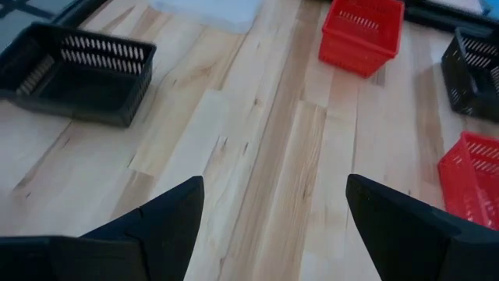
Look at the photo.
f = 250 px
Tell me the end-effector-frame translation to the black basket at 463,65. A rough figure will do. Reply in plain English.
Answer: 32 cm to the right, 4 cm up and 31 cm forward in the gripper frame.
